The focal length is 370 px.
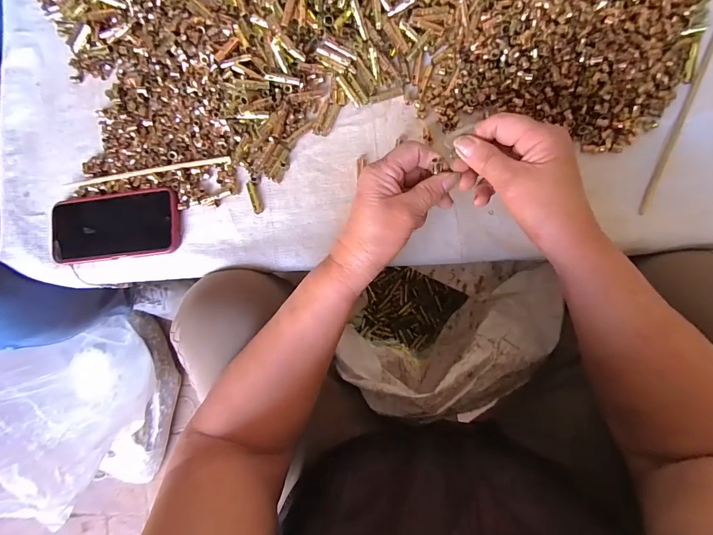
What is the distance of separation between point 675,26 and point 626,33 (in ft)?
0.172

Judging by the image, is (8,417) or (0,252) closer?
(0,252)

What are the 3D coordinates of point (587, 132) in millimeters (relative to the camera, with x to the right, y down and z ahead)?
(239, -140, 383)

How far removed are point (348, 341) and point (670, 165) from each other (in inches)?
15.43

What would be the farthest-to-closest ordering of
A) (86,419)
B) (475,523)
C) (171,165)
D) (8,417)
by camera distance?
(86,419) → (8,417) → (171,165) → (475,523)

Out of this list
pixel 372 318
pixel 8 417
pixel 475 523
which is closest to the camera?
pixel 475 523

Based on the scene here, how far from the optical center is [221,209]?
1.439ft

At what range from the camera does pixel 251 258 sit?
427mm

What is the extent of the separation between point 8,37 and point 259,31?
0.350 m

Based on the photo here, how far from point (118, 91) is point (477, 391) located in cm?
56.6

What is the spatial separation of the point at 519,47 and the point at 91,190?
513 mm

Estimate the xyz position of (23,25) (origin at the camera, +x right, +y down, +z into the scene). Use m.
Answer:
(-0.426, -0.309, 0.473)

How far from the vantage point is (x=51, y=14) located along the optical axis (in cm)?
46.2

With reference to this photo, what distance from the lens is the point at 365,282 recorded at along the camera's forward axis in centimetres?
32.7

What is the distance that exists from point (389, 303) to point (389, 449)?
1.418 feet

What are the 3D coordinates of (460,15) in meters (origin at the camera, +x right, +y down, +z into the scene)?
(0.113, -0.273, 0.401)

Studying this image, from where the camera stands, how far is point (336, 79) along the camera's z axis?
41.8cm

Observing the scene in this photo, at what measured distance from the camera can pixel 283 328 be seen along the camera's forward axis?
0.334 metres

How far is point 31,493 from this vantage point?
0.512m

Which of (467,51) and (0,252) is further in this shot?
(0,252)

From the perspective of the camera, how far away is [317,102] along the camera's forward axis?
43.3 centimetres

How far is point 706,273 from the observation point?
0.381 metres
